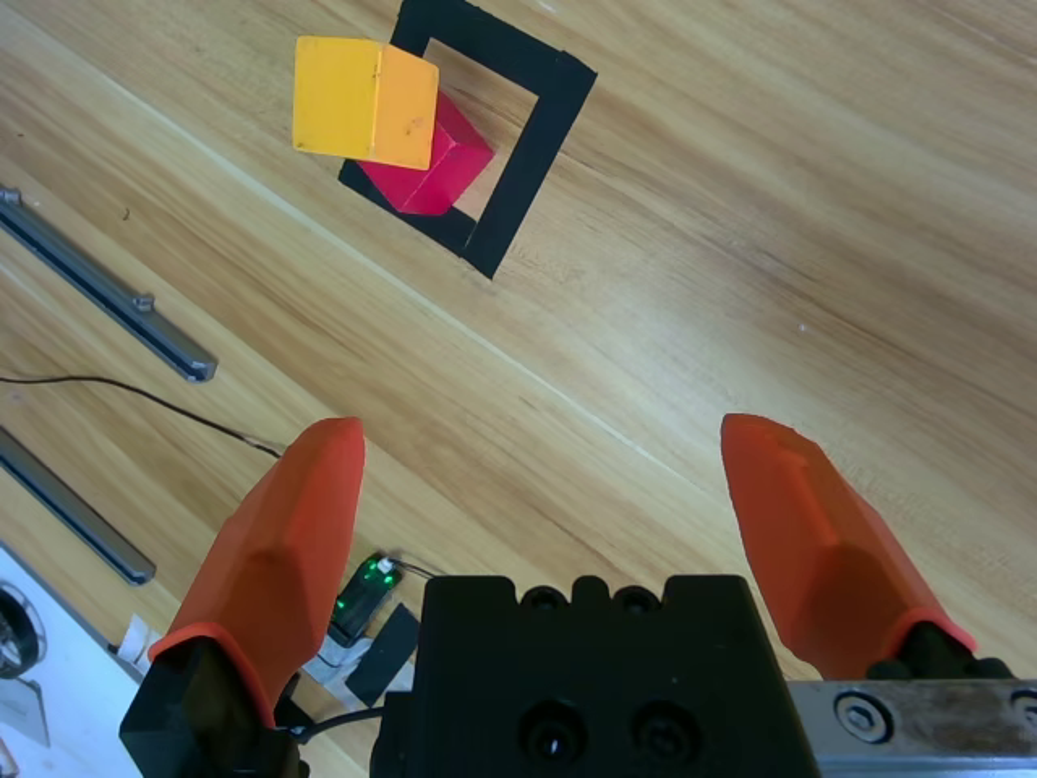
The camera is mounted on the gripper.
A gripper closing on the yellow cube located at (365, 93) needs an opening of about 5 cm.
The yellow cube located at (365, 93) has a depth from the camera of 23 cm.
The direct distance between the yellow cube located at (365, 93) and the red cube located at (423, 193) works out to 6 cm.
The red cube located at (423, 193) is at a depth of 28 cm.
